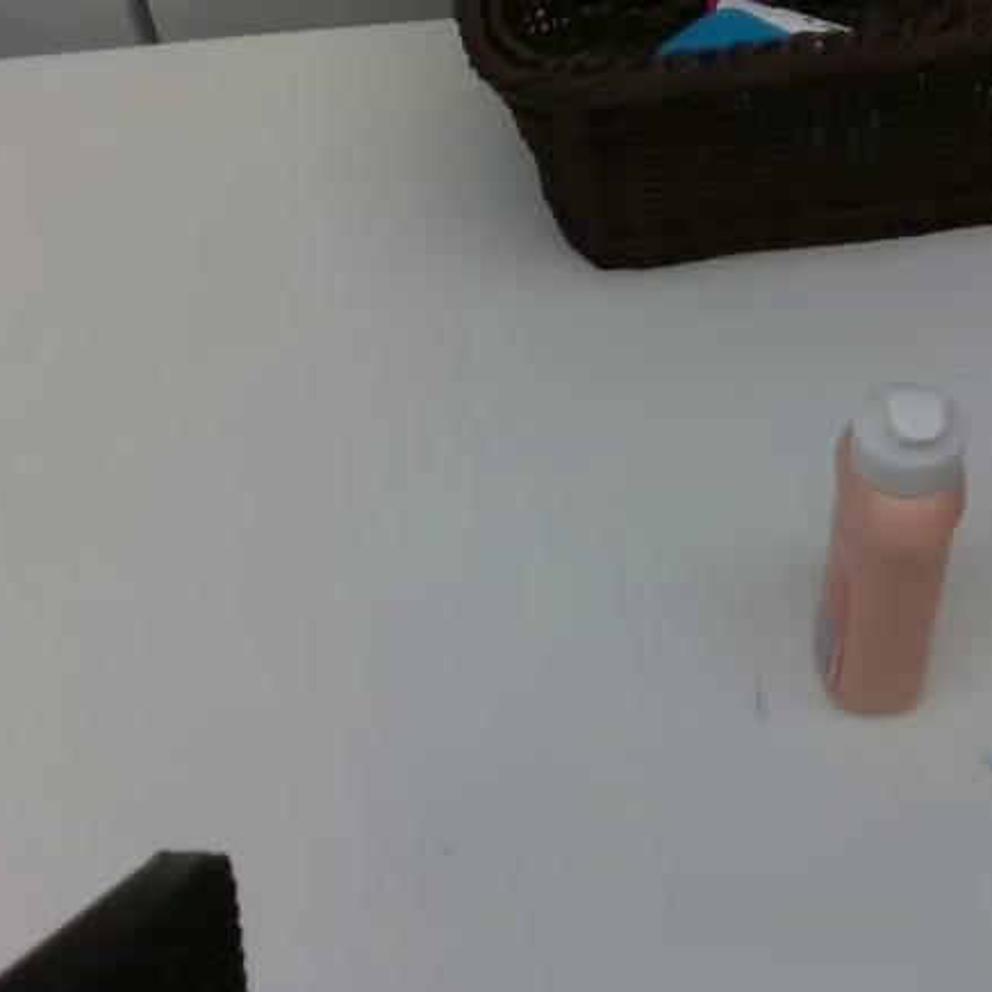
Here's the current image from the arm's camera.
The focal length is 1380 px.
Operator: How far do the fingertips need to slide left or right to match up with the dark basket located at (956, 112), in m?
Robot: Should be 0.113 m to the right.
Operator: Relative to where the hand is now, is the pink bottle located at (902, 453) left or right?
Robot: Confirmed: right.
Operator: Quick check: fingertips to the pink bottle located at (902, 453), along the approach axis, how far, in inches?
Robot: 8.7 in ahead.
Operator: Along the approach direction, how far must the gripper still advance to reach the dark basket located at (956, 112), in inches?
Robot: Looks like 16.3 in.
